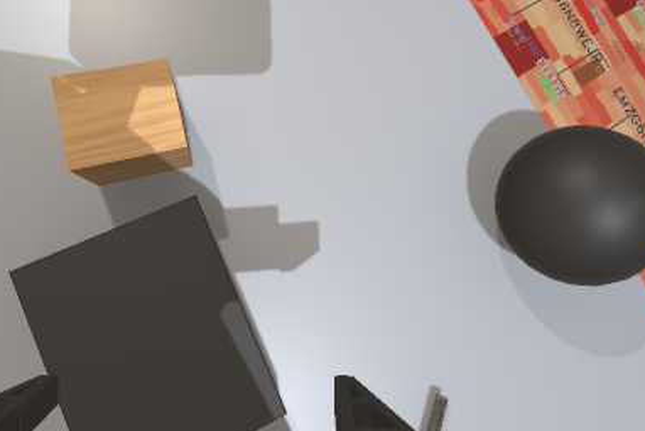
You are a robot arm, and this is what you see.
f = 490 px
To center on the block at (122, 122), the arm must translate left.
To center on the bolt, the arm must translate right.
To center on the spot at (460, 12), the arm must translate right.
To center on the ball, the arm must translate right.
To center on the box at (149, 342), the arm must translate left.
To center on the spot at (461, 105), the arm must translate right.
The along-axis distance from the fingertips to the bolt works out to 7.5 cm.
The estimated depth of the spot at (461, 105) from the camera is 24.1 cm.
